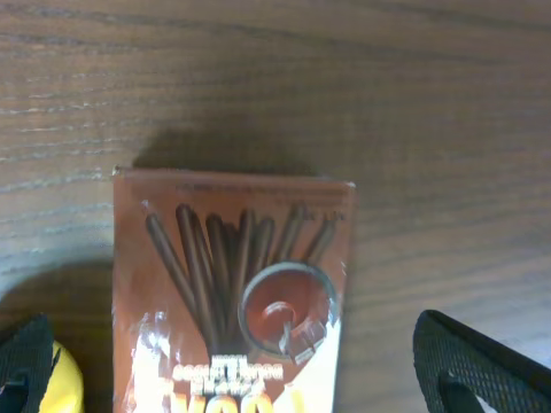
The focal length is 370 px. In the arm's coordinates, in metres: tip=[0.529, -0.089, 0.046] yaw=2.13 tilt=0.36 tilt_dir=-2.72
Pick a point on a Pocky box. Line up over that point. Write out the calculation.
Pocky box: pixel (234, 246)
Where the gripper would land: (223, 308)
Offset right in the image ≈ 0.004 m
Offset up in the image ≈ 0.020 m
Image right, in the arm's axes = (cos(yaw), sin(yaw)) = (cos(2.13), sin(2.13)) = (-0.531, 0.848)
Image up, in the arm's axes = (-sin(yaw), cos(yaw)) = (-0.848, -0.531)
Move = offset right × image right + offset up × image up = 0.004 × (-0.531, 0.848) + 0.020 × (-0.848, -0.531) = (-0.019, -0.007) m
Goal = tip + move = (0.529, -0.089) + (-0.019, -0.007) = (0.510, -0.096) m
Distance to move = √((-0.019)² + (-0.007)²) = 0.02025 m
Lined up before moving (within 0.02 m)? 0.02025 ≥ 0.02, so no
